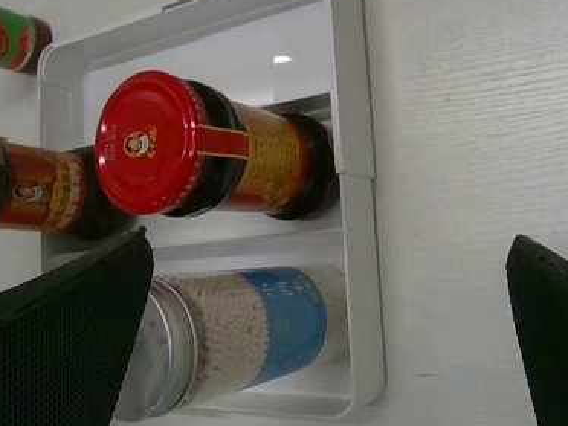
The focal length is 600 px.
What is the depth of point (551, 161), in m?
0.32
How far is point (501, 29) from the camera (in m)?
0.33
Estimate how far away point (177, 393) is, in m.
0.23
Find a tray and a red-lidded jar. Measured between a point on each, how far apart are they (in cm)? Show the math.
Tray: at (228, 35), depth ≈ 42.5 cm
Red-lidded jar: at (180, 150), depth ≈ 25.6 cm
Gap across the image ≈ 9.2 cm
Depth gap = 42.5 − 25.6 = 16.9 cm
Straight-line distance = √(gap across the image² + depth gap²) = √(9.2² + 16.9²) = 19.2 cm
